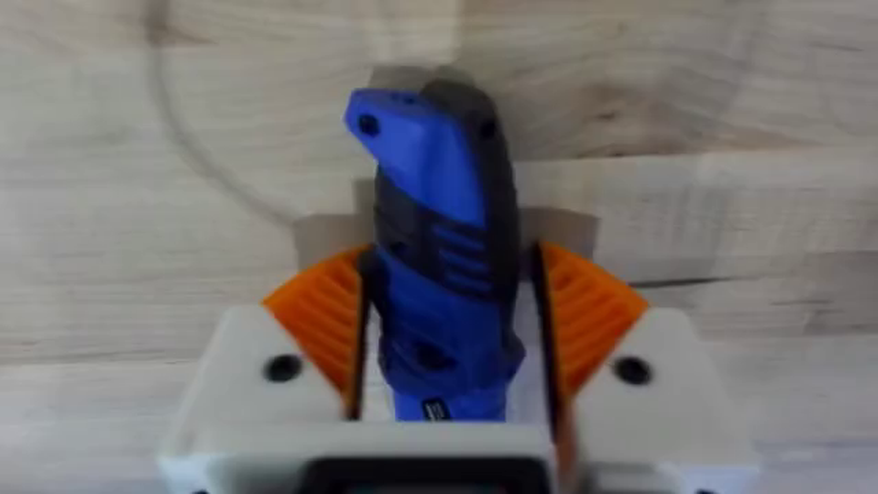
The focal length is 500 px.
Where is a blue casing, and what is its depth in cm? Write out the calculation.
Location: (453, 354)
Edge pixels: (379, 262), (516, 242)
Apparent size = sqrt((516 - 379)**2 + (262 - 242)**2) = 138 px
True size ~ 4.5 cm
Distance from the camera = focal length * true size / apparent size = 500 * 4.5 / 138 = 16.3 cm
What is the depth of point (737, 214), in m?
0.192
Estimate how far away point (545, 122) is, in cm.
17.2
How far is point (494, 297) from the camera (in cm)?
16.8
